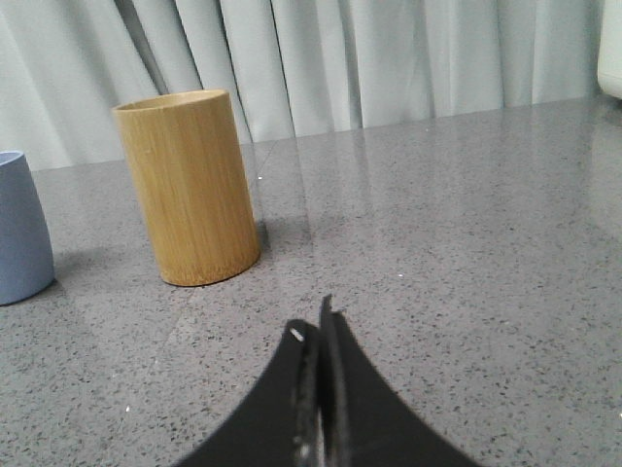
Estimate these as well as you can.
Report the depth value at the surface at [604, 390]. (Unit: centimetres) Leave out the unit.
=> 20.9
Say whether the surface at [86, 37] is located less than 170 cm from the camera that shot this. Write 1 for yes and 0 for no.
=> 1
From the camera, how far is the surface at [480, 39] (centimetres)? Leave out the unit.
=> 68.7
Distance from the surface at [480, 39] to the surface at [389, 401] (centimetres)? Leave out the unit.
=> 71.4
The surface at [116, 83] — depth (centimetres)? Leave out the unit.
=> 75.2
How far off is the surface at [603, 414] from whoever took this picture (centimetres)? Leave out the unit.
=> 19.8
